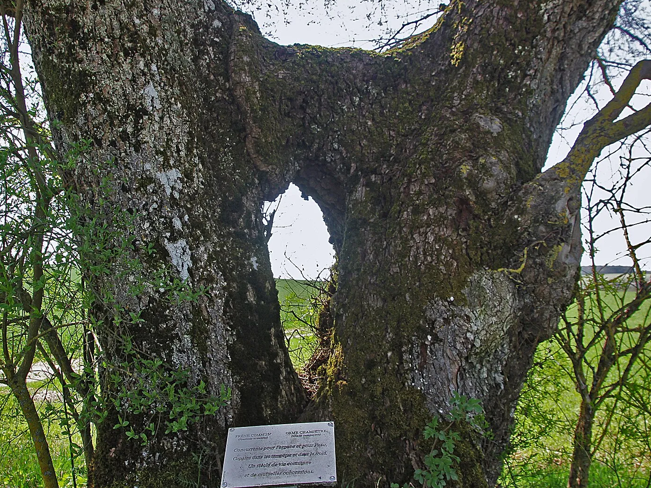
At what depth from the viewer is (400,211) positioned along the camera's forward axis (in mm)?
2826

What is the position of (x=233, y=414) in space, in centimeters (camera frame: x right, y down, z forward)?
(-46, 86, 257)

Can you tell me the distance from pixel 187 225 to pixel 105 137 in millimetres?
574

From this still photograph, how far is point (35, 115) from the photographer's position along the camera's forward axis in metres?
2.42

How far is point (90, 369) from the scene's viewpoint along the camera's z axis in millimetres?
2219

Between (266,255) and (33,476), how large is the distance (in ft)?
7.95

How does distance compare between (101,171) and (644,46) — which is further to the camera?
(644,46)

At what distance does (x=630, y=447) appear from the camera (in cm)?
299

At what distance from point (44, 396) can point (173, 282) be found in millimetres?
918

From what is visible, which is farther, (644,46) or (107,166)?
(644,46)

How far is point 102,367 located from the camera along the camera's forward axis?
7.88ft

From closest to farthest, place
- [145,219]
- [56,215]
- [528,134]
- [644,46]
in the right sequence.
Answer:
1. [56,215]
2. [145,219]
3. [528,134]
4. [644,46]

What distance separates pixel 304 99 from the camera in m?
3.14

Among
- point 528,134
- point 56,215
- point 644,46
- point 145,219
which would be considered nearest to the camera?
point 56,215

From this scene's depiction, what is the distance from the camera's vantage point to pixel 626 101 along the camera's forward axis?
2.70 meters

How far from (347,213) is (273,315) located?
0.78 m

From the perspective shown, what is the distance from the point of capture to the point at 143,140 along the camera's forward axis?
2524mm

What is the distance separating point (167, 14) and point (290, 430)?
2168 millimetres

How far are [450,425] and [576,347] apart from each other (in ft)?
3.10

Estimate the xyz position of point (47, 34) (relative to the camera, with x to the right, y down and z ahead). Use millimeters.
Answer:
(-1367, -1029, 2523)

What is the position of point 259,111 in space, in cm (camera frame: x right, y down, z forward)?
(-38, -75, 294)

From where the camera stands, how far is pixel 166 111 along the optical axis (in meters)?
2.60
